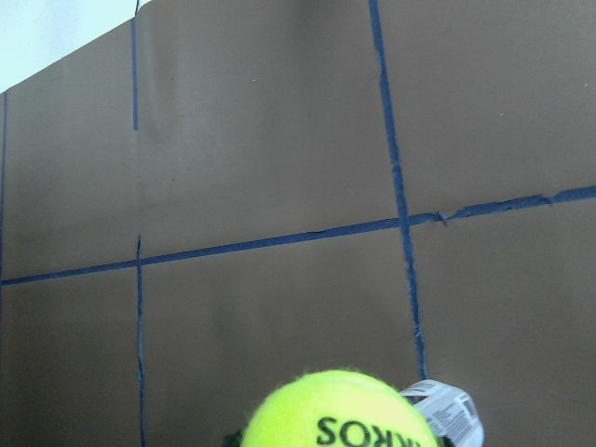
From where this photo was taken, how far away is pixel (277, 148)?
53.1 centimetres
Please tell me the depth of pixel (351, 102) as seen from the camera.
48.5 centimetres
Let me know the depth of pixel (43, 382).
72.9 centimetres
